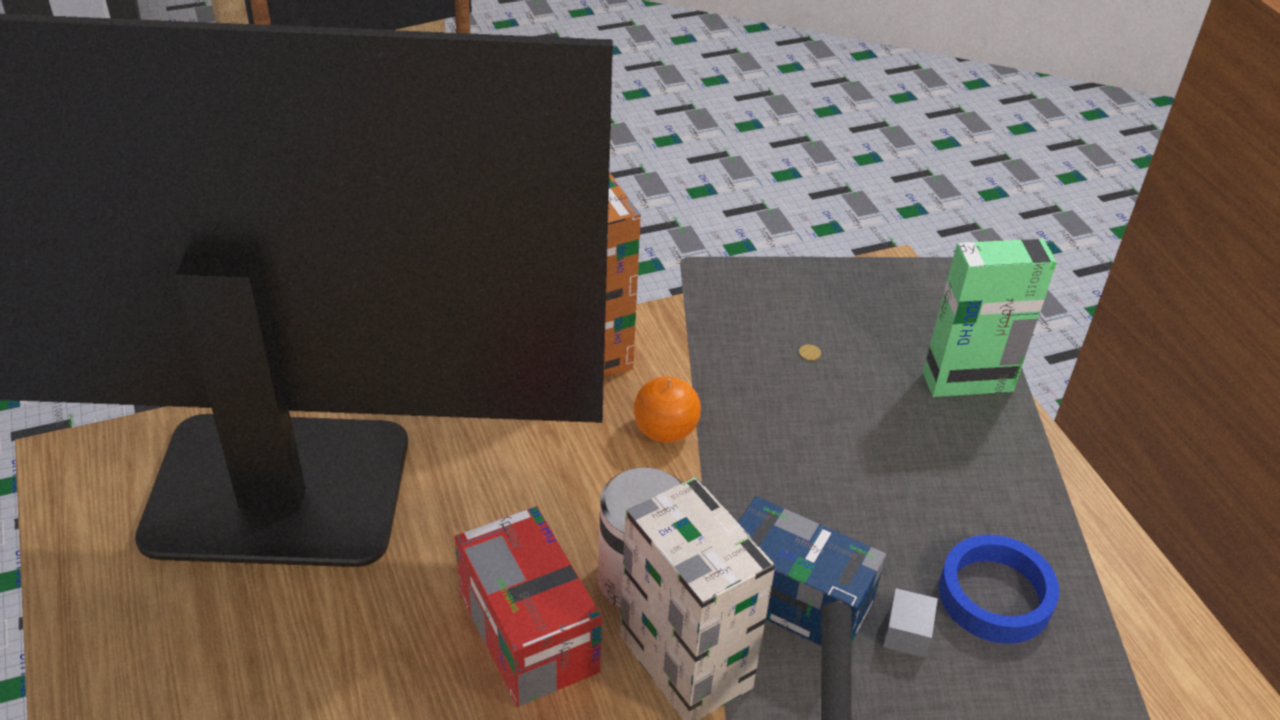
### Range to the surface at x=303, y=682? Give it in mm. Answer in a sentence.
The surface at x=303, y=682 is at a depth of 1044 mm.

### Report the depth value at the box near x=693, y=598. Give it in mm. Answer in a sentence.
The camera's distance to the box near x=693, y=598 comes out to 926 mm.

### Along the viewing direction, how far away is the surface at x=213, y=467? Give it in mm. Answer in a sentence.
From the look of it, the surface at x=213, y=467 is 1191 mm from the camera.

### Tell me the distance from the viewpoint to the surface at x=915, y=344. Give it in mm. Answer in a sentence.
Seen from the camera, the surface at x=915, y=344 lies at a depth of 1363 mm.

